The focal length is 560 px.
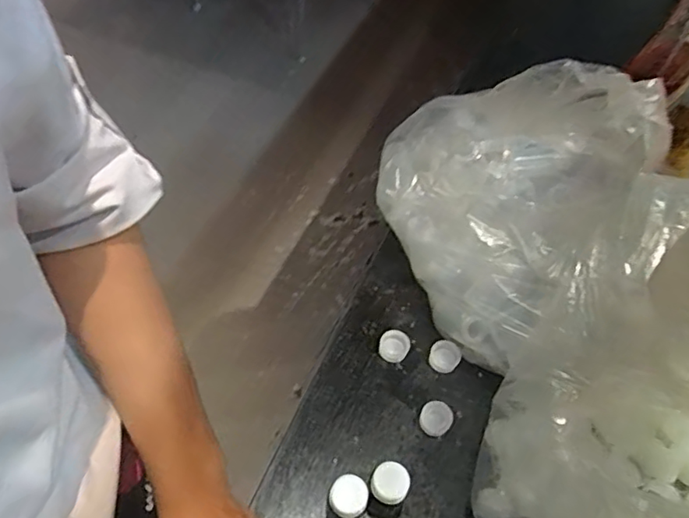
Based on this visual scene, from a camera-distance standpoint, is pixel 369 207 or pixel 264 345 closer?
pixel 264 345

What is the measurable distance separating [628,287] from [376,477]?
20.9cm

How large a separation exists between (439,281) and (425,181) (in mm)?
92

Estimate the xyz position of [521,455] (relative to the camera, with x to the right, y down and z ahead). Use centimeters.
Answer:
(12.9, 14.2, 41.0)

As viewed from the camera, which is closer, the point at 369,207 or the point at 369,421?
the point at 369,421

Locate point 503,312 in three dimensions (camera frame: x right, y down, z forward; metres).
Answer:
(0.127, 0.043, 0.451)

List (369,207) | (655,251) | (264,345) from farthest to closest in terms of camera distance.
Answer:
(369,207) → (264,345) → (655,251)

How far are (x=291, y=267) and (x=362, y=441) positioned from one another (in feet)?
3.85

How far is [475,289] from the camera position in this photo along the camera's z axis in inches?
18.67

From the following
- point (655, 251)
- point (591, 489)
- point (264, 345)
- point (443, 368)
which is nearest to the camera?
point (655, 251)

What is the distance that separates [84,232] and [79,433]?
0.416 ft

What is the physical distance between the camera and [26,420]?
26.9cm

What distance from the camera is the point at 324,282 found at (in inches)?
60.93

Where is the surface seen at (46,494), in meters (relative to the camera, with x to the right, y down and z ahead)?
(-0.153, 0.121, 0.290)

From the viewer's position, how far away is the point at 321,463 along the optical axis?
0.45 metres

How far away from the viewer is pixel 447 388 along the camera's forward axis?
48.1cm

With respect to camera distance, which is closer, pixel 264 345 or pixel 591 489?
pixel 591 489

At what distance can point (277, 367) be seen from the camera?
4.500 feet

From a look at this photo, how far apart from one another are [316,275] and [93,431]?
120.8 cm

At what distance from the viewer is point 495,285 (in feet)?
1.49

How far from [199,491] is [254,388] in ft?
3.27

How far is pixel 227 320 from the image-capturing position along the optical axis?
1.44 metres

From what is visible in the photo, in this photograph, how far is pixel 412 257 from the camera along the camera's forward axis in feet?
1.67
